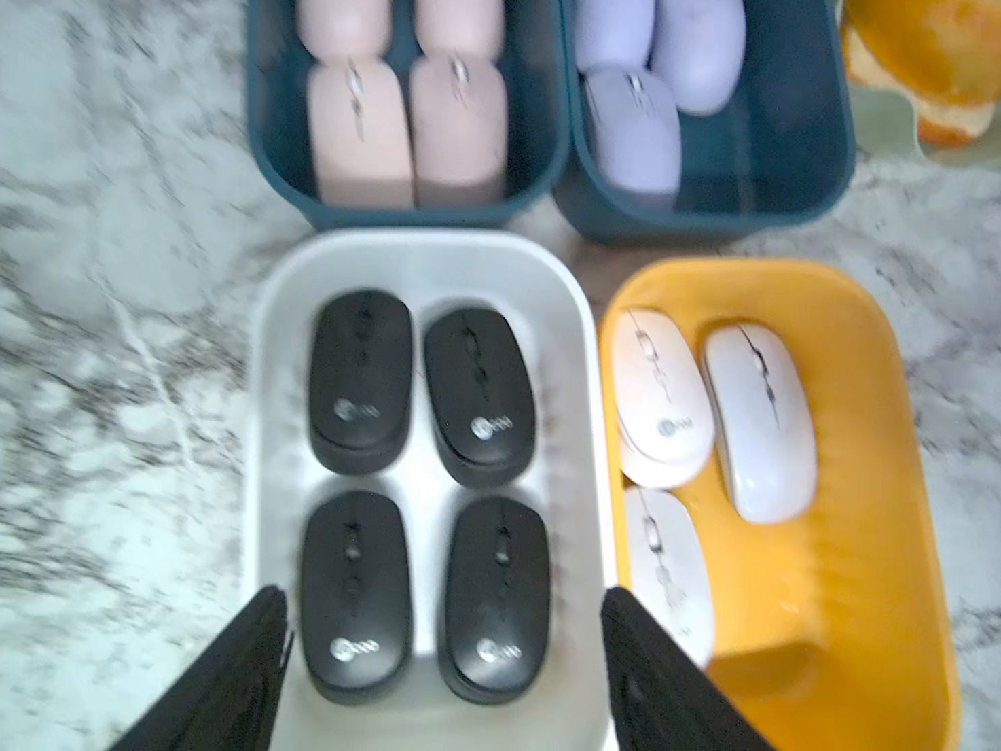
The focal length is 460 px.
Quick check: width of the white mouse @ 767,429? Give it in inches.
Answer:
2.2 inches.
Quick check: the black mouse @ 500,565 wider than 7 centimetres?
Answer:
Nope.
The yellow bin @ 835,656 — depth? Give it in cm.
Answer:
25.9 centimetres.
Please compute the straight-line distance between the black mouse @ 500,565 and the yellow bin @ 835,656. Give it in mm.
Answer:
207 millimetres.
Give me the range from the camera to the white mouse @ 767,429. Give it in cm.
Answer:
26.4 centimetres.
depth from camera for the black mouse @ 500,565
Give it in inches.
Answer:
9.1 inches.
